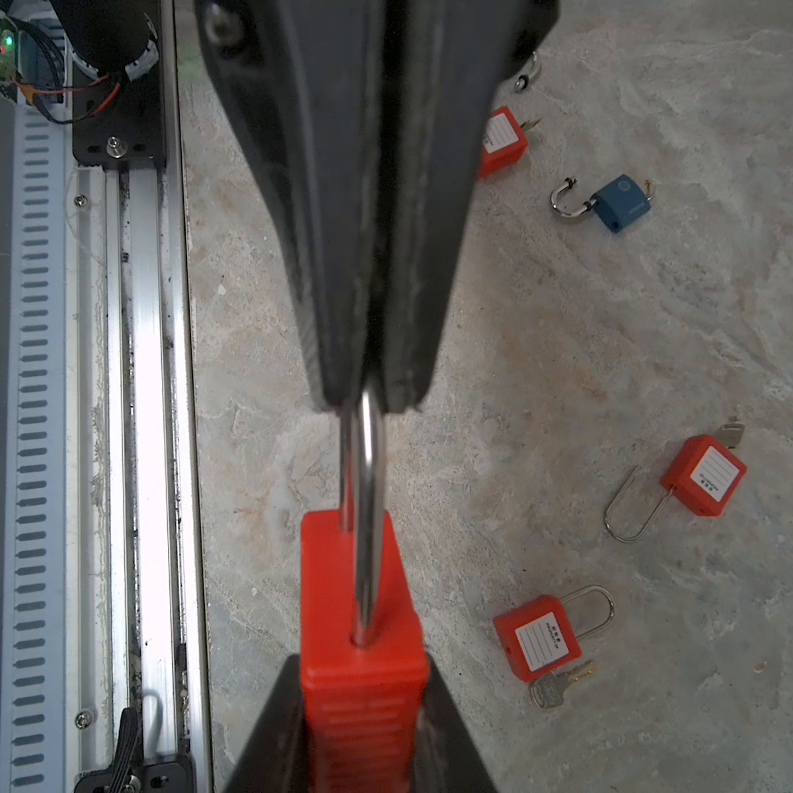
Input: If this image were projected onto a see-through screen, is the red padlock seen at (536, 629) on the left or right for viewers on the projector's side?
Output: Right.
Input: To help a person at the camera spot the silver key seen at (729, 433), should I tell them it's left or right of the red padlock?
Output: Right.
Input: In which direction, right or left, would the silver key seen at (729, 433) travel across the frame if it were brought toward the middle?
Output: Left.
